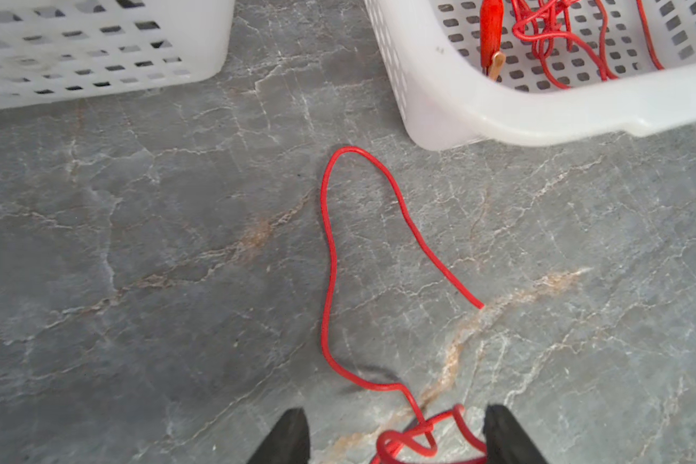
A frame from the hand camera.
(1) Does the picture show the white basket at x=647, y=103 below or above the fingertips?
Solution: above
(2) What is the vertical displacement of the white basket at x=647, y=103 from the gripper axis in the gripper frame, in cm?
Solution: up by 7.0 centimetres
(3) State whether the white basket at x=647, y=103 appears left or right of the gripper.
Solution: right
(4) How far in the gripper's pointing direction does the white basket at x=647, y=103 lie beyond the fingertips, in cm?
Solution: about 4.5 centimetres
